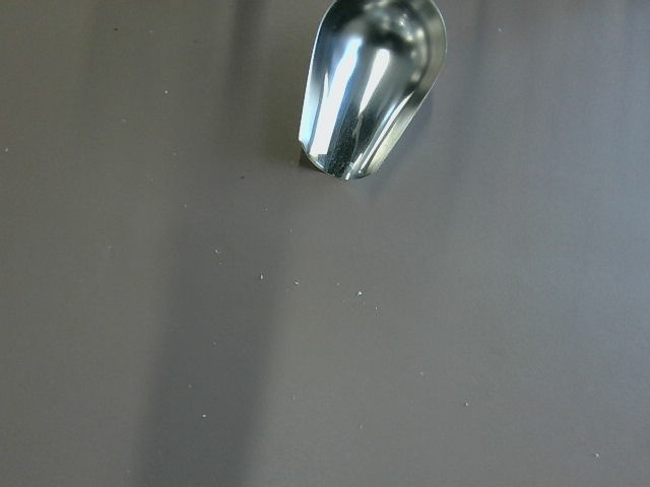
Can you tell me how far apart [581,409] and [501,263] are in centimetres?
13.0

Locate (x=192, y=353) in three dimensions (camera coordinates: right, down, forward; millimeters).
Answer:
(-108, 90, 379)

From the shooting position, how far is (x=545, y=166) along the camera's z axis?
0.378 metres

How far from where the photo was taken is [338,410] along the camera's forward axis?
1.225 feet

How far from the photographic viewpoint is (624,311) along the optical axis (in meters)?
0.370

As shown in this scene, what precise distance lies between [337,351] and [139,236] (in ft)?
0.613

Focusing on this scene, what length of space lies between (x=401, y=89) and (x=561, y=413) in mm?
282

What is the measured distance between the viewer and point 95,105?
39.2cm

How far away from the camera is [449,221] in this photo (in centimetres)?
37.8

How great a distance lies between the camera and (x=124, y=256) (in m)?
0.385

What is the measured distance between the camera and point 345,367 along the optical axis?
1.230ft

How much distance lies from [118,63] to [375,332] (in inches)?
12.17

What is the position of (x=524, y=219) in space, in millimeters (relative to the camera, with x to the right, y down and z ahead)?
(159, -18, 376)

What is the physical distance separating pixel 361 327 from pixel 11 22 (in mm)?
392

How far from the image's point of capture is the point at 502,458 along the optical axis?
0.368 meters

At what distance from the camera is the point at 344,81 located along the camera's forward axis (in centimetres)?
36.4

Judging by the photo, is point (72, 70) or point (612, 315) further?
point (72, 70)

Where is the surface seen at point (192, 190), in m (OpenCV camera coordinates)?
(-0.110, -0.043, 0.386)

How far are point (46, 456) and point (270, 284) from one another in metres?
0.229
